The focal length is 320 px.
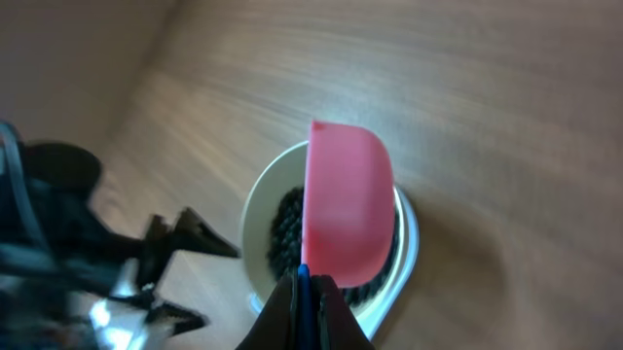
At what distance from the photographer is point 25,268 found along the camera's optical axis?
0.253 meters

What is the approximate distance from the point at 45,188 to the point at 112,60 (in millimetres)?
695

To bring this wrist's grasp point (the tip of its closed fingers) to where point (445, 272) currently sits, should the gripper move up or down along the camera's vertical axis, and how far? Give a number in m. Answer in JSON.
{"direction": "down", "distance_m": 0.059}

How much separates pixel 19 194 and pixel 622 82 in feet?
1.567

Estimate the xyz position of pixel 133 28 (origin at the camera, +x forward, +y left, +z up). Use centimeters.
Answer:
(78.5, 43.8, 36.5)

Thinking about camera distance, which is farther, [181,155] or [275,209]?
[181,155]

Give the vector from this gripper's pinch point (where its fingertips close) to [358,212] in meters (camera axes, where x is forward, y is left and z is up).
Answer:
(0.028, -0.020, 0.020)

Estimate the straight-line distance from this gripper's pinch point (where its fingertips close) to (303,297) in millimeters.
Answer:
12

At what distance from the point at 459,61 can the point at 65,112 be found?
0.867 metres

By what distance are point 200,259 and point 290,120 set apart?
264 millimetres

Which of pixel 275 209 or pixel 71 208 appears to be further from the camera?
pixel 275 209

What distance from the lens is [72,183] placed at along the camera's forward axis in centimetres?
23.8

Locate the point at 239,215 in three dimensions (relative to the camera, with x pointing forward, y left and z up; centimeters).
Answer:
(47.4, 10.3, -6.2)

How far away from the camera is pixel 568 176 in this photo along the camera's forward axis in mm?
263

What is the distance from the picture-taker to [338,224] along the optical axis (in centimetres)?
12.0

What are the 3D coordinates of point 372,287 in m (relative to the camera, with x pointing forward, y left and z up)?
(0.294, -0.060, -0.106)

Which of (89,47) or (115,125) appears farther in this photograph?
(115,125)

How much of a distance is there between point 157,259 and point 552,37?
1.391 ft

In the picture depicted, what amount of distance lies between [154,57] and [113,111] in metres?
0.182

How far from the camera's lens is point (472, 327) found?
0.902 feet

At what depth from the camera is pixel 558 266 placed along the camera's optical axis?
0.252 m

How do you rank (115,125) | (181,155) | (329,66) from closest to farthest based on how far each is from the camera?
(329,66)
(181,155)
(115,125)

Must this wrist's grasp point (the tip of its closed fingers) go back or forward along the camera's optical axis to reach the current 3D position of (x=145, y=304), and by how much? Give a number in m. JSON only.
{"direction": "forward", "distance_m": 0.163}

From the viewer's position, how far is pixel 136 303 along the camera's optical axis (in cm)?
25.4

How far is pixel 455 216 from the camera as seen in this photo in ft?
1.002

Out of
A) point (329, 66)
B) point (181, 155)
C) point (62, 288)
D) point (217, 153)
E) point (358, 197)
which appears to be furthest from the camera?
point (181, 155)

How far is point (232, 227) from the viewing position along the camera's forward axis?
0.478 m
